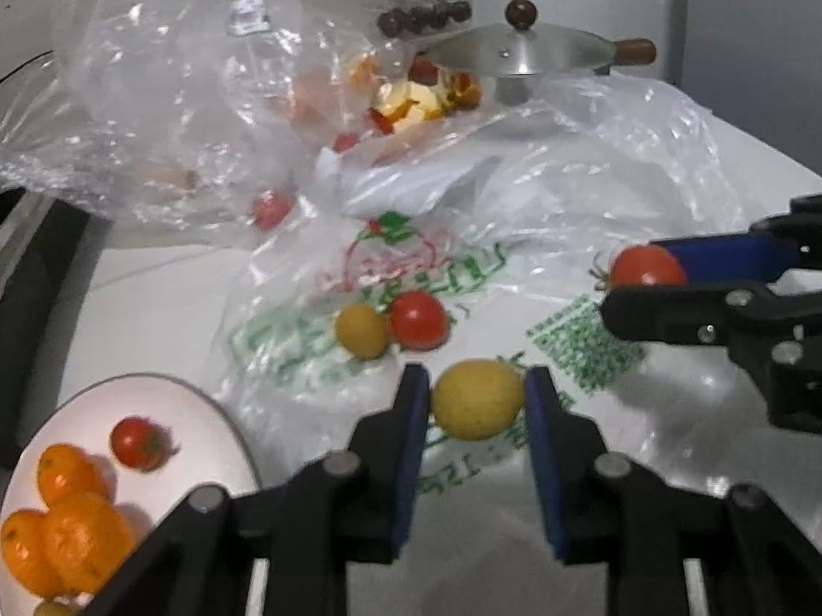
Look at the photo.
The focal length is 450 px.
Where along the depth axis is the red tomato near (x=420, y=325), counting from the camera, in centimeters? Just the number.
20.6
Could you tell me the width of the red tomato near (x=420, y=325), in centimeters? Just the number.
2.7
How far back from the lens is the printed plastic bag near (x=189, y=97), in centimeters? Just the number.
23.9
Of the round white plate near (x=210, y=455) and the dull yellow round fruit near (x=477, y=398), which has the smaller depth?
dull yellow round fruit
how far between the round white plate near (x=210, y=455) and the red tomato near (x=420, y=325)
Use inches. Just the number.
4.5
